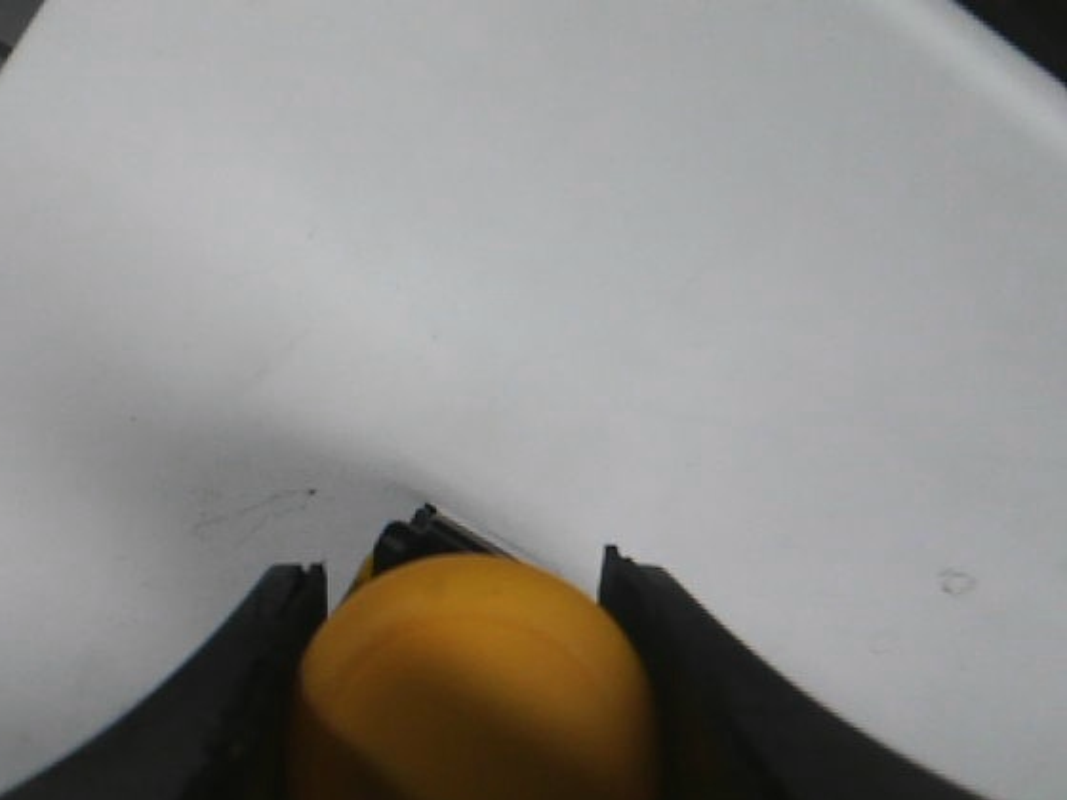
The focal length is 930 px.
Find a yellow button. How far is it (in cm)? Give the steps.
Location: (477, 732)
Endpoints: (294, 710), (652, 710)
Size in the image = 652 - 294 = 358 px
Physical size ≈ 3.8 cm
Distance = focal length * physical size / size in the image = 930 * 3.8 / 358 = 9.9 cm
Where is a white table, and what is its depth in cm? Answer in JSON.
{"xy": [515, 286], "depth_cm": 20.0}
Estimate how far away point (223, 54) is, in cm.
18.7
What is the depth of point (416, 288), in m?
0.195
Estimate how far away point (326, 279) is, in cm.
19.1
